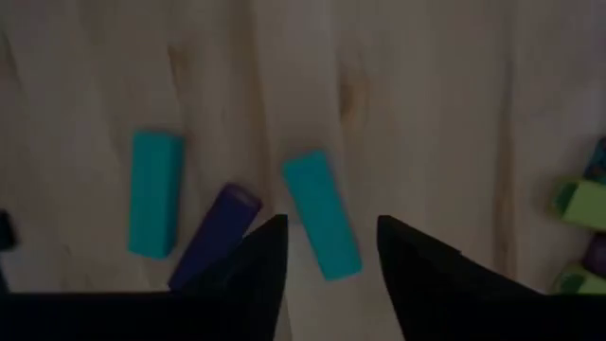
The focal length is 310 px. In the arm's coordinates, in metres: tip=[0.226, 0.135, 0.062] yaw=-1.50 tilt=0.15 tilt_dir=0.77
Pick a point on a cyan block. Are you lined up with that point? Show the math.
Cyan block: pixel (322, 213)
Spot straight below the gripper: (335, 178)
Offset right in the picture ≈ -0.007 m
Offset up in the picture ≈ -0.020 m
Picture right, in the arm's axes = (cos(yaw), sin(yaw)) = (cos(-1.50), sin(-1.50)) = (0.071, -0.997)
Picture up, in the arm's axes = (-sin(yaw), cos(yaw)) = (0.997, 0.071)
Move = offset right × picture right + offset up × picture up = -0.007 × (0.071, -0.997) + (-0.020) × (0.997, 0.071) = (-0.020, 0.006) m
Goal = tip + move = (0.226, 0.135) + (-0.020, 0.006) = (0.206, 0.141) m
Distance to move = √((-0.020)² + 0.006²) = 0.021 m
Lined up (within 0.02 m)? 0.021 ≥ 0.02, so no
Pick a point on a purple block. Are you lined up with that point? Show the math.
Purple block: pixel (217, 233)
Spot straight below the gripper: (335, 178)
Offset right in the picture ≈ -0.069 m
Offset up in the picture ≈ -0.034 m
Picture right, in the arm's axes = (cos(yaw), sin(yaw)) = (cos(-1.50), sin(-1.50)) = (0.071, -0.997)
Picture up, in the arm's axes = (-sin(yaw), cos(yaw)) = (0.997, 0.071)
Move = offset right × picture right + offset up × picture up = -0.069 × (0.071, -0.997) + (-0.034) × (0.997, 0.071) = (-0.039, 0.066) m
Goal = tip + move = (0.226, 0.135) + (-0.039, 0.066) = (0.187, 0.201) m
Distance to move = √((-0.039)² + 0.066²) = 0.077 m
Lined up (within 0.02 m)? 0.077 ≥ 0.02, so no
